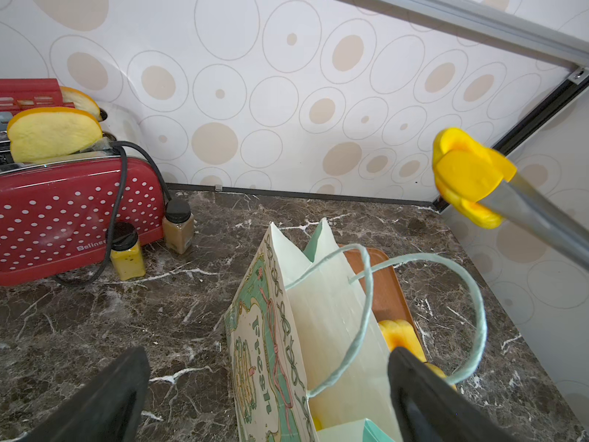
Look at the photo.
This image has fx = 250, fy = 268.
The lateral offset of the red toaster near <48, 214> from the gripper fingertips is 29 centimeters left.
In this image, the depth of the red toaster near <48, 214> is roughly 33 centimeters.
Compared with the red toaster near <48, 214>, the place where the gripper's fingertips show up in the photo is lower.
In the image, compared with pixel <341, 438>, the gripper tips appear higher.
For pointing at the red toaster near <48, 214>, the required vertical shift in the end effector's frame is down.
